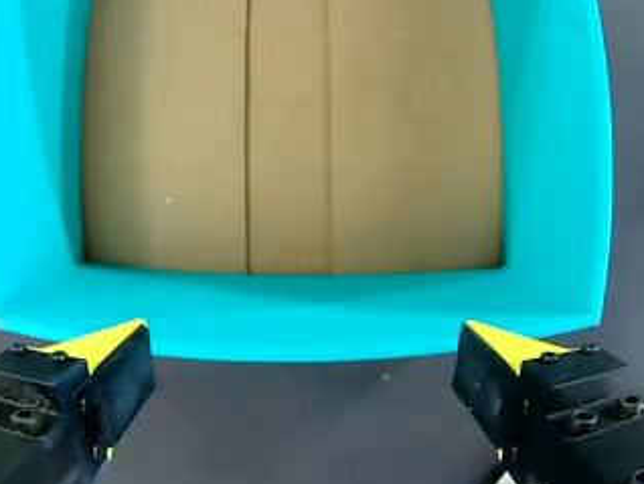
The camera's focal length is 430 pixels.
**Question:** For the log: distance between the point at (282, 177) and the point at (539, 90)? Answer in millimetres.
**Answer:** That's roughly 205 mm.

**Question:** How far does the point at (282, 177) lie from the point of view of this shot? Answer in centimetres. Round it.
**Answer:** Its depth is about 33 cm.

